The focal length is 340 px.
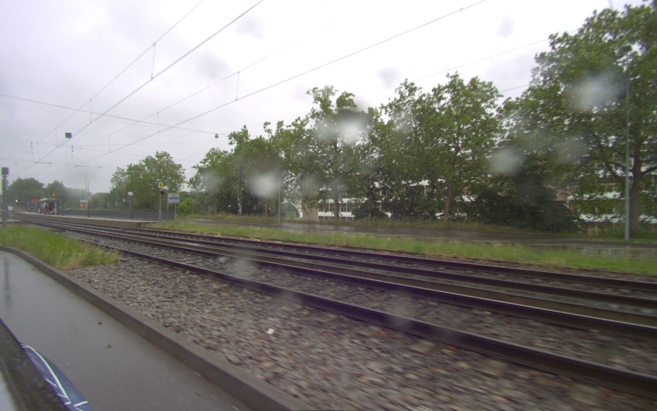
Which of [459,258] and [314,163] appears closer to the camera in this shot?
[459,258]

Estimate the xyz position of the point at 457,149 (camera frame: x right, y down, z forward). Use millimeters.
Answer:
(10827, -4290, 27630)

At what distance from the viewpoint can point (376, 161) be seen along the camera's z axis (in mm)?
37120

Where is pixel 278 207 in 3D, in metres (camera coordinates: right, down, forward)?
(-6.61, 0.41, 50.64)

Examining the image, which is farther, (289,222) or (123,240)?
(289,222)

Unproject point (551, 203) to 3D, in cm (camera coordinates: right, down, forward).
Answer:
(1600, -3, 2401)

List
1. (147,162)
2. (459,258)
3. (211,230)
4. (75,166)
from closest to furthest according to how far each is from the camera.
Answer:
(459,258)
(211,230)
(75,166)
(147,162)

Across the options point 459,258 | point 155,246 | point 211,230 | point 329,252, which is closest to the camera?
point 459,258

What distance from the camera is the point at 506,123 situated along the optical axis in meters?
25.0

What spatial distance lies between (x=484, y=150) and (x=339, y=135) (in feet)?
41.9

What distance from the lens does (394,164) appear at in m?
27.8

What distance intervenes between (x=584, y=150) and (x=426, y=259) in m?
16.2

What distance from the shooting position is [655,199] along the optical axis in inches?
976

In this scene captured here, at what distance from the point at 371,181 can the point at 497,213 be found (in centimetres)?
1696

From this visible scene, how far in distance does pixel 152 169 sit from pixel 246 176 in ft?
76.5

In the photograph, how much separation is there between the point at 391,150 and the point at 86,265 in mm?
25565

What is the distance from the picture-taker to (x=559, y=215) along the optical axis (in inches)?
945

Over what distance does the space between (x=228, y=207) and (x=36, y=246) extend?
1804 inches

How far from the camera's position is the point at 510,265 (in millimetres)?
8362

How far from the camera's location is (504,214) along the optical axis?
25.2 metres

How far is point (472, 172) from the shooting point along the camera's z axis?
89.9 ft

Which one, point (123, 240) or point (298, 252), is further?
point (123, 240)

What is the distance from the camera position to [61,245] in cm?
1053
